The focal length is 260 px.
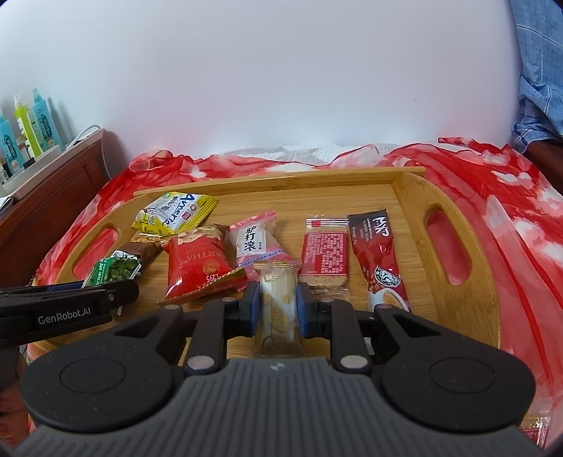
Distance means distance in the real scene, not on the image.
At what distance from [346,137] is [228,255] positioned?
0.40 m

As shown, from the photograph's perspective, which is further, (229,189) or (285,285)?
(229,189)

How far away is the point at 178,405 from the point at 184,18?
57.4 cm

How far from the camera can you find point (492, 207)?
20.7 cm

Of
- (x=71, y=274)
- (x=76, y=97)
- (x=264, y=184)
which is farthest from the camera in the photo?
(x=76, y=97)

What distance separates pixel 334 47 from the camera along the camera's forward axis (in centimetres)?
38.8

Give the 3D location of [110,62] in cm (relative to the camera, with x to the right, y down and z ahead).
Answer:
(-38.8, -37.5, 42.4)

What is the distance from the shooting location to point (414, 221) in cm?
21.3

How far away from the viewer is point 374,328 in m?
0.09

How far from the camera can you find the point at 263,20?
1.213 feet

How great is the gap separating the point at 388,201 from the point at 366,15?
1.183ft

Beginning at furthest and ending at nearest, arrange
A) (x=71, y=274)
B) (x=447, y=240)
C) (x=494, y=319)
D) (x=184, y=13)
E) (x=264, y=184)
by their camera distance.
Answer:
1. (x=184, y=13)
2. (x=264, y=184)
3. (x=71, y=274)
4. (x=447, y=240)
5. (x=494, y=319)

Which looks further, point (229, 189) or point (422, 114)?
point (422, 114)

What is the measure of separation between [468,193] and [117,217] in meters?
0.42

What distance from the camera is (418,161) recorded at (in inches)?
13.20

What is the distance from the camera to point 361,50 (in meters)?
0.38

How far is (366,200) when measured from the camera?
25.8 centimetres

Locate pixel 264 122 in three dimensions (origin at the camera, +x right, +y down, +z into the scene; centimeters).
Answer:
(-2.9, -20.5, 49.9)

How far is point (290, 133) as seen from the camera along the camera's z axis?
507mm

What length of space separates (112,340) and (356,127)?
51.6cm

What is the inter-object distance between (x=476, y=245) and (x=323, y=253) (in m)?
0.12

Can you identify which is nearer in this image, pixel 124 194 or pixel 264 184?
pixel 264 184

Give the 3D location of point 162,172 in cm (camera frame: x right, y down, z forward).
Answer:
(-23.5, -10.6, 48.7)
